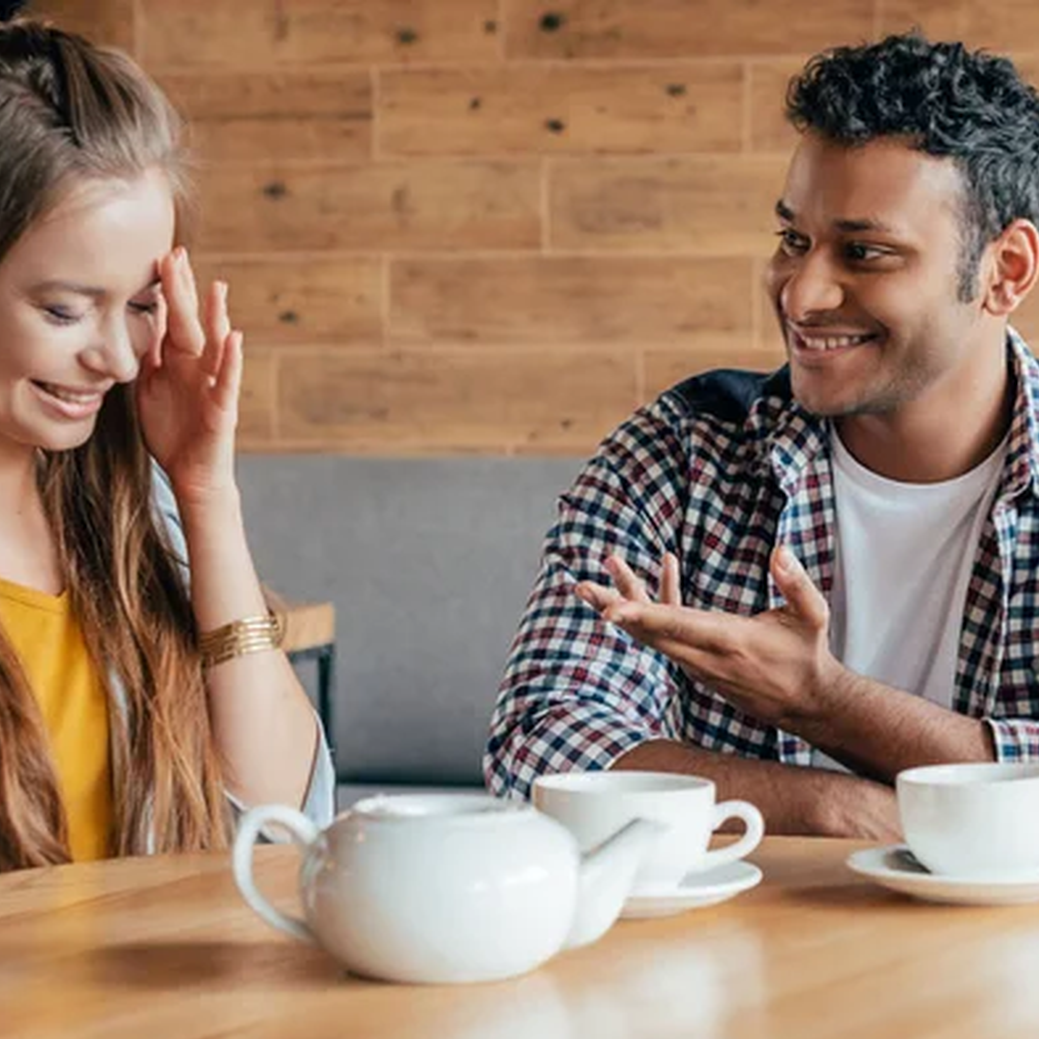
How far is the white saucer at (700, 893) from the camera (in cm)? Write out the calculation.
Endpoints: (621, 916), (761, 871)
Actual span ≈ 8.5 cm
Apparent span = sqrt((761 - 621)^2 + (916 - 871)^2) = 147 px
Focal length ≈ 3420 px
Distance from the camera = focal length * actual span / apparent span = 3420 * 8.5 / 147 = 197.8 cm
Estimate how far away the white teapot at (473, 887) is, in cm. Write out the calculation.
Endpoints: (231, 845), (653, 845)
Actual span ≈ 22.2 cm
Apparent span = 653 - 231 = 422 px
Distance from the camera = focal length * actual span / apparent span = 3420 * 22.2 / 422 = 179.9 cm
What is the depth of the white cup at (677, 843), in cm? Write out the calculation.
Endpoints: (535, 808), (757, 808)
Actual span ≈ 12.6 cm
Apparent span = 757 - 535 = 222 px
Distance from the camera = focal length * actual span / apparent span = 3420 * 12.6 / 222 = 194.1 cm
